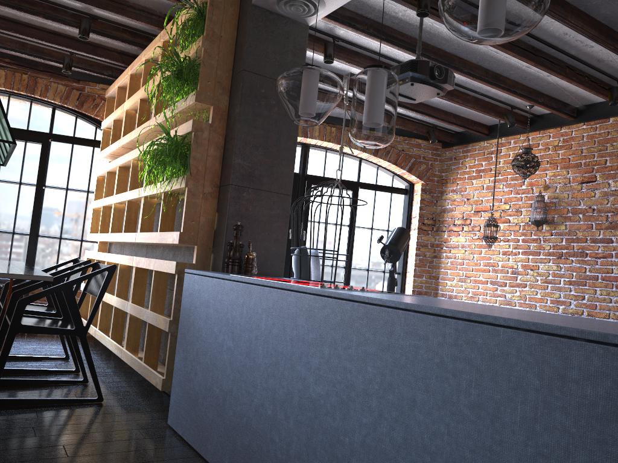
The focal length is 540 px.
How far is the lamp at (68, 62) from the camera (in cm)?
504.7
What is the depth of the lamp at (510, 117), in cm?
531.3
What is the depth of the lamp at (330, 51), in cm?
416.4
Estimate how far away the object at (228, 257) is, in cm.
296.7
